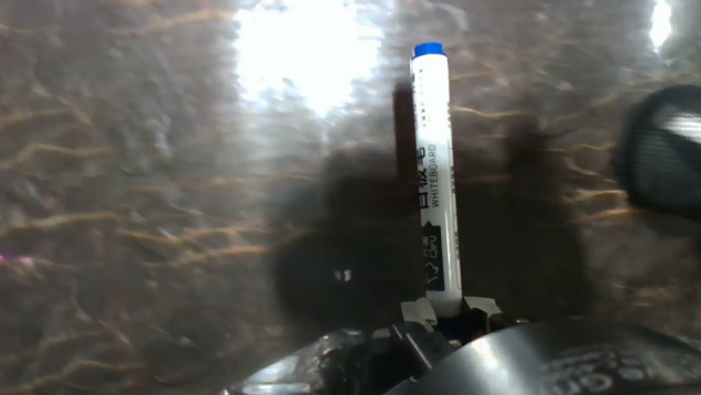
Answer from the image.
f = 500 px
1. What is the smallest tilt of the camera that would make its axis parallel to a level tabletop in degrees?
roughly 79 deg
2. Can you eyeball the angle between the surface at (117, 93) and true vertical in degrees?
roughly 90 deg
